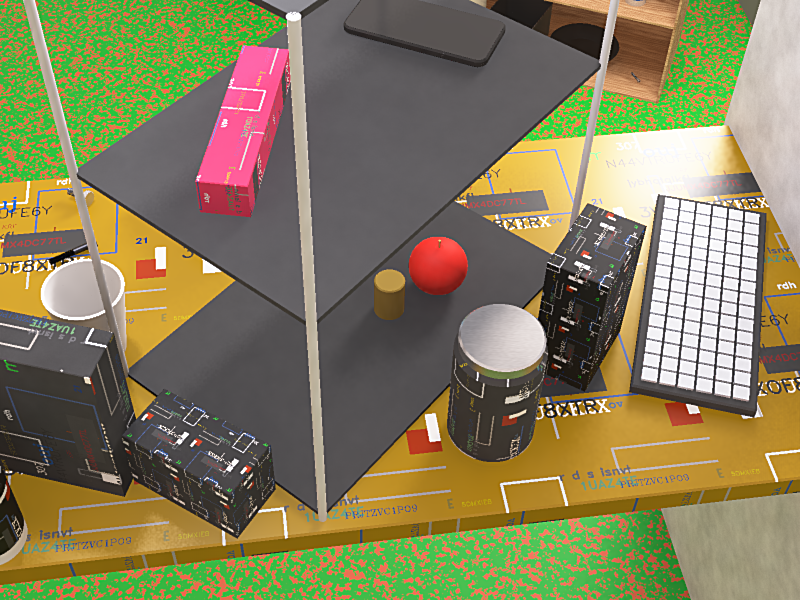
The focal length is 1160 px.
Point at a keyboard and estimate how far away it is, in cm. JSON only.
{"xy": [702, 306], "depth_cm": 128.8}
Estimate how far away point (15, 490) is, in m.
1.131
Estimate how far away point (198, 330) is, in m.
1.261
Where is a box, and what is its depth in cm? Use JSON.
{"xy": [244, 132], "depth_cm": 99.2}
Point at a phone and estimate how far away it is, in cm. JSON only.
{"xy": [427, 29], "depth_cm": 114.1}
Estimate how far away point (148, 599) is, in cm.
181.4
